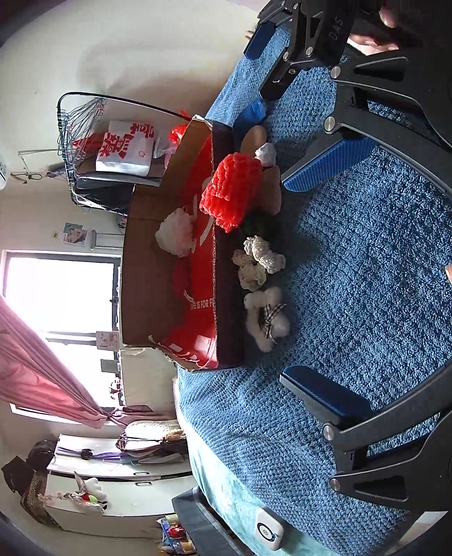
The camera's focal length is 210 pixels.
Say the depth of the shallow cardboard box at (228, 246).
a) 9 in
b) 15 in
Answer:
a
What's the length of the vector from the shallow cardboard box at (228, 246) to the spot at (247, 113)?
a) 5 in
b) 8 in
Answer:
b
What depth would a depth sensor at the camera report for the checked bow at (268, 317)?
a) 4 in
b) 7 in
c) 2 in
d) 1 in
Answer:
b
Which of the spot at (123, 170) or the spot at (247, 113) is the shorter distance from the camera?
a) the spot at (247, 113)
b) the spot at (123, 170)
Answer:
a
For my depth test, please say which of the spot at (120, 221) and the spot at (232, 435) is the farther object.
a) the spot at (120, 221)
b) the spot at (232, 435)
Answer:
a
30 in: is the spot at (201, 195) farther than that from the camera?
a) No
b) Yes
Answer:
a
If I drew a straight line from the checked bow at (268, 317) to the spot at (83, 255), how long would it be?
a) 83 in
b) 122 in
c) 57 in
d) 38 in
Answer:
a
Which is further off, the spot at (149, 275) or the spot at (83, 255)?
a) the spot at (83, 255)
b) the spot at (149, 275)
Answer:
a
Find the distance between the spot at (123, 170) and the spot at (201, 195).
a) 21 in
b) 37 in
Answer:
b
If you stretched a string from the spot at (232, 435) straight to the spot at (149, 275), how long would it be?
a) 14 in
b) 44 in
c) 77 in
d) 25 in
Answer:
a
